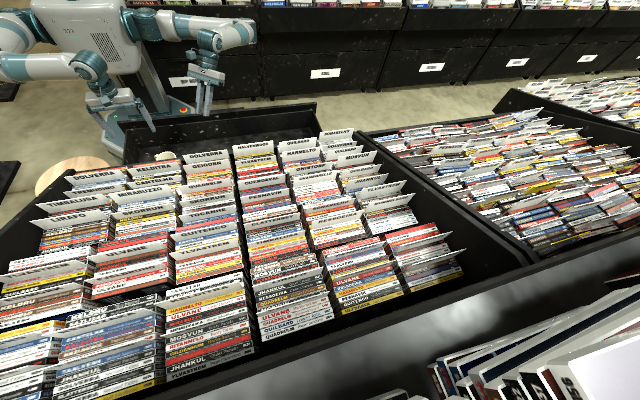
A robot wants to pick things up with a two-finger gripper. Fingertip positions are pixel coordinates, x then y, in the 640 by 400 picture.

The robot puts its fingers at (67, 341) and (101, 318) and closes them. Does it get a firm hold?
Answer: No

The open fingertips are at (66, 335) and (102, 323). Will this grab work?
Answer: No

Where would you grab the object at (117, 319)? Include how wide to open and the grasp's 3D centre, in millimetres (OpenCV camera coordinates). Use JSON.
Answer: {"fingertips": [[94, 337], [96, 316]], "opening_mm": 34, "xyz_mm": [-381, 215, 426]}

